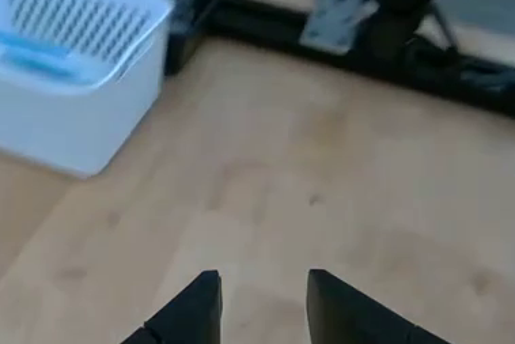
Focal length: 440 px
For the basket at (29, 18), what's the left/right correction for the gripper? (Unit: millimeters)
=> left 184 millimeters
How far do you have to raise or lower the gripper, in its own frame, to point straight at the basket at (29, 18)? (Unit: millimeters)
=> up 82 millimeters
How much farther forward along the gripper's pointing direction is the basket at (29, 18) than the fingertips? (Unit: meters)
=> roughly 0.329 meters
